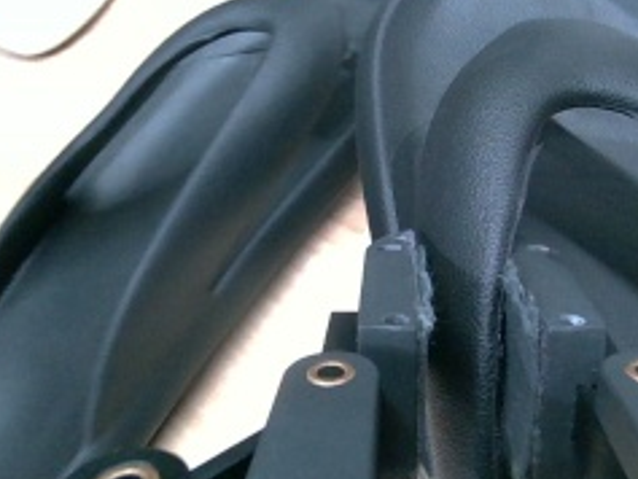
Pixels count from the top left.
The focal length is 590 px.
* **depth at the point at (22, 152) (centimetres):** 32.9
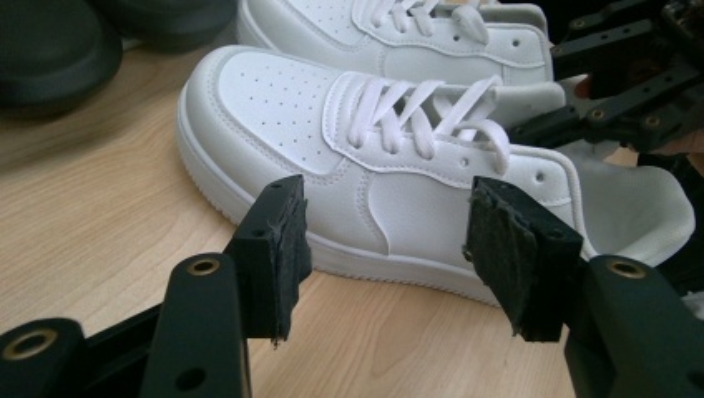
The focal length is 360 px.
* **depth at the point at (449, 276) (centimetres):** 19.5
